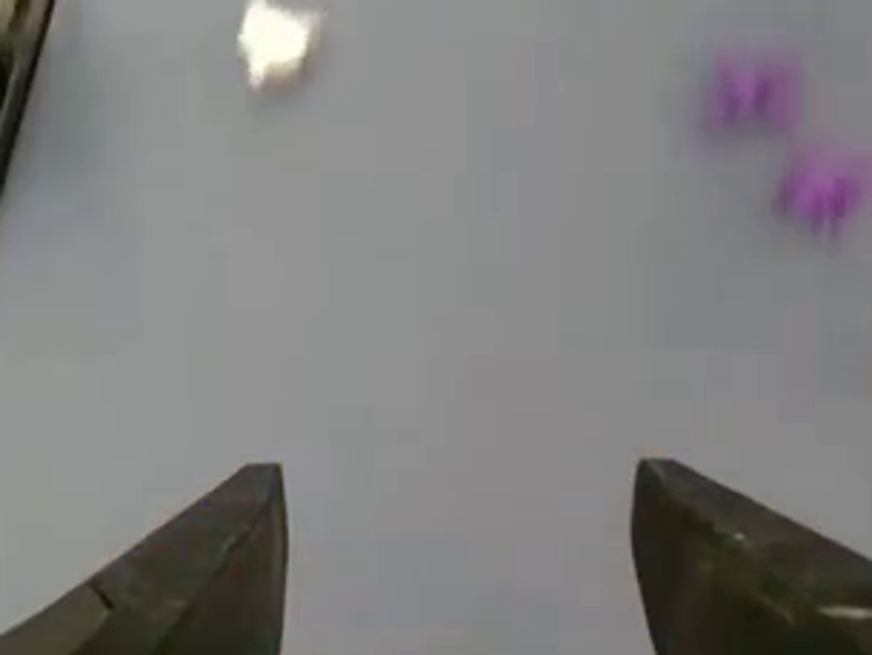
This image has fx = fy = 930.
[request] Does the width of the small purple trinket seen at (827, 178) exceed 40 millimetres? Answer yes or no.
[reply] No
